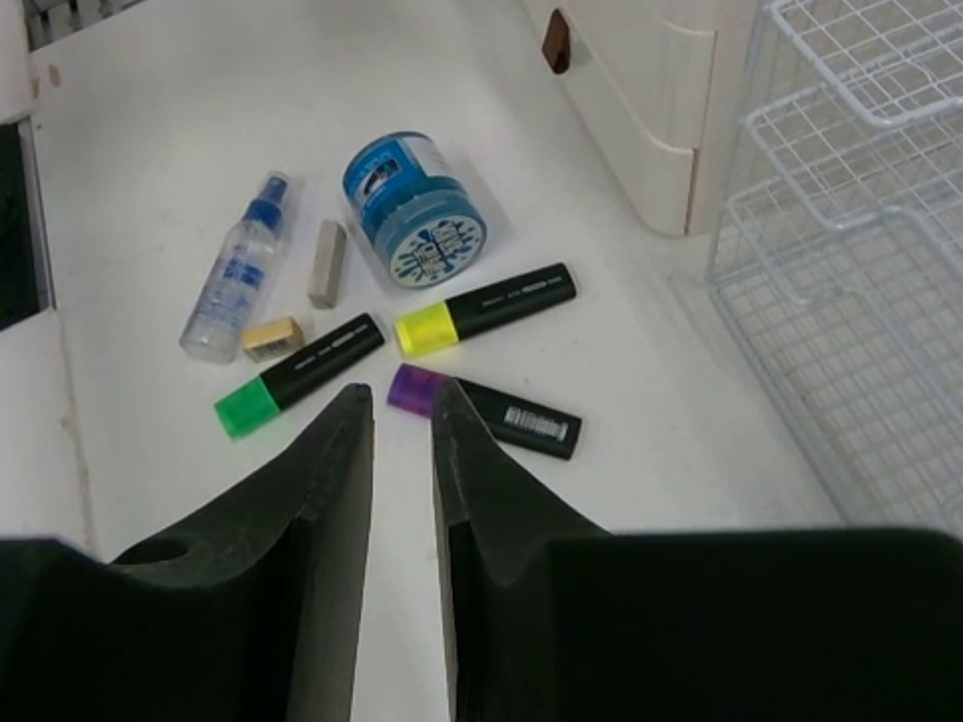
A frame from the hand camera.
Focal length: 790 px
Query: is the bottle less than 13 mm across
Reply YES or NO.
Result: NO
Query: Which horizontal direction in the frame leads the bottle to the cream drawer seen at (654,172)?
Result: Right
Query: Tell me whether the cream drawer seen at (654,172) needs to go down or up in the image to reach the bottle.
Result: Down
